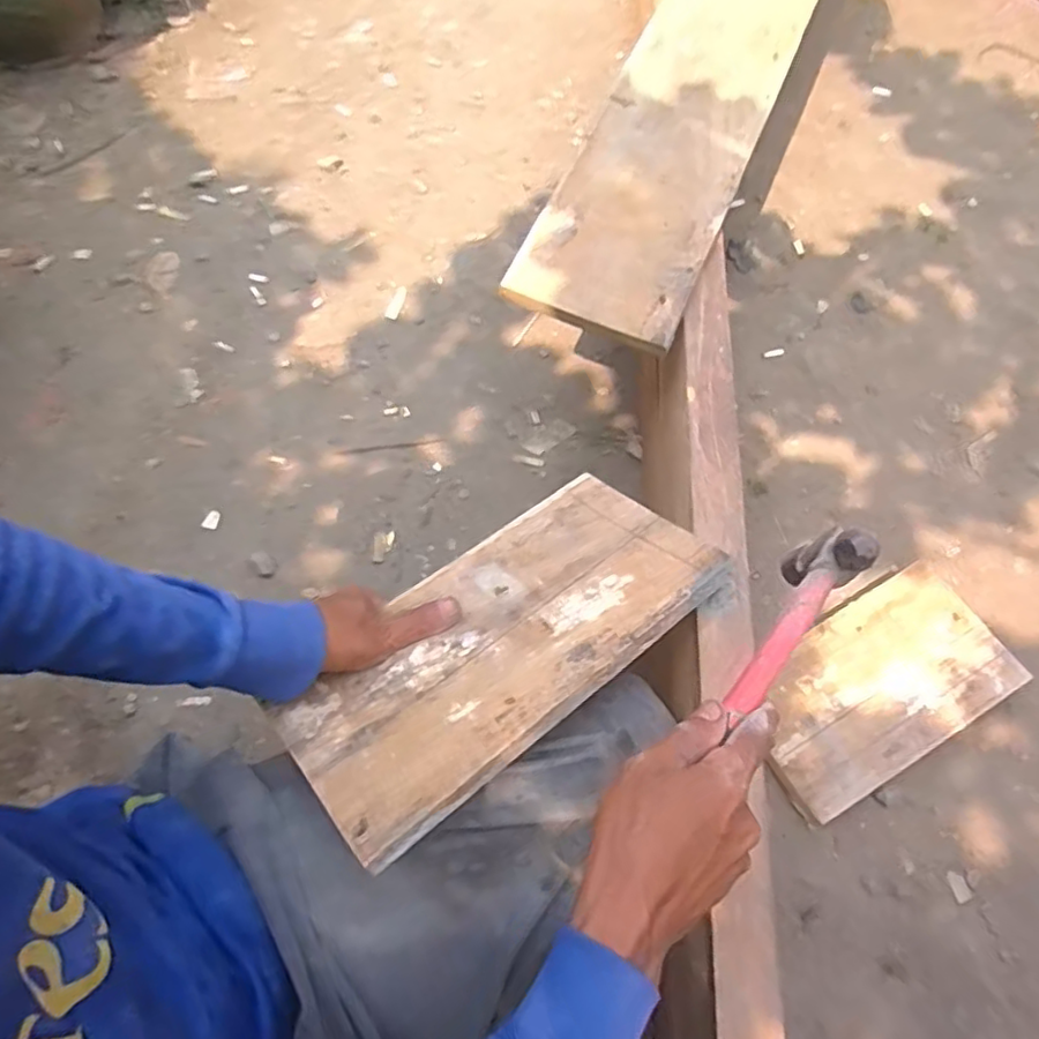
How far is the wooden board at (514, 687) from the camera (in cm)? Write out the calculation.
Edge pixels: (323, 805), (667, 520)
Actual size ~ 34.8 cm
Size in the image = sqrt((667 - 323)**2 + (805 - 520)**2) = 447 px
Focal length ~ 700 px
Distance = focal length * actual size / size in the image = 700 * 34.8 / 447 = 54.5 cm
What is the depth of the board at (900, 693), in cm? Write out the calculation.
Edge pixels: (770, 767), (980, 618)
Actual size ~ 29.2 cm
Size in the image = sqrt((980 - 770)**2 + (767 - 618)**2) = 257 px
Distance = focal length * actual size / size in the image = 700 * 29.2 / 257 = 79.5 cm
